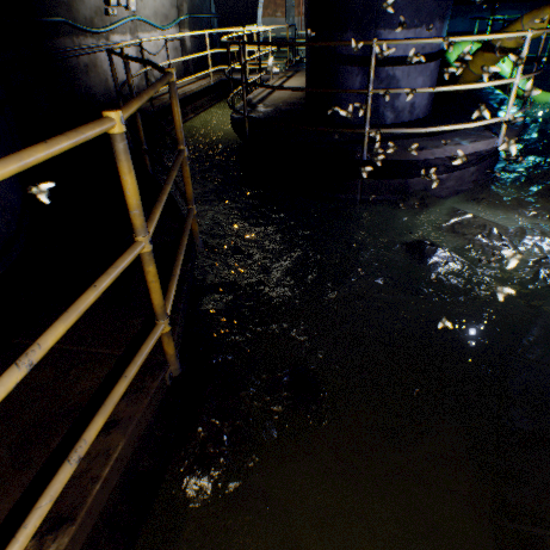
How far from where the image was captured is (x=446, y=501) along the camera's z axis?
7.87ft

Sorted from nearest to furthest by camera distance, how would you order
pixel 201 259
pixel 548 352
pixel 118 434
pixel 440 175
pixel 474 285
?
1. pixel 118 434
2. pixel 548 352
3. pixel 474 285
4. pixel 201 259
5. pixel 440 175

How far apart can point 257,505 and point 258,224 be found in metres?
3.61

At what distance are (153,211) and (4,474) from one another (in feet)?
4.03

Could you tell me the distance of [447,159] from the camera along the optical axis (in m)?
4.88

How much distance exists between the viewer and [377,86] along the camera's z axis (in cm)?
552

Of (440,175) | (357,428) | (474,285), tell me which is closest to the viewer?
(357,428)

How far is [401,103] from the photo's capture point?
5708mm

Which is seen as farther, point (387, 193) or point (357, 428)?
point (387, 193)

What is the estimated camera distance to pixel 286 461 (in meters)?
2.61

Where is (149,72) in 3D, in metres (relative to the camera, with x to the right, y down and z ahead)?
(-3.42, -5.55, 9.92)

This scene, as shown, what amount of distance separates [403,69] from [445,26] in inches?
39.7

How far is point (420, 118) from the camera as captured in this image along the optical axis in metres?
6.04

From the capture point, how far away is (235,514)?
7.74 feet

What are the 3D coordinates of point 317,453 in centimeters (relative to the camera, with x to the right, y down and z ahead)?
(28, 118, 265)

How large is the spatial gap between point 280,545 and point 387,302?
234 cm

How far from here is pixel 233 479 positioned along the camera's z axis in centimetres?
239

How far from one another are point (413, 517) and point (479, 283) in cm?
243

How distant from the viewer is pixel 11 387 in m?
1.00

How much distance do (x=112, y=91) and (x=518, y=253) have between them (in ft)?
32.4

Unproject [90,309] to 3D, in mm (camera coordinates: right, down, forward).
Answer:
(-1157, 207, 2373)

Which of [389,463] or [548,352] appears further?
[548,352]

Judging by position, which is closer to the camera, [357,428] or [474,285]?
[357,428]
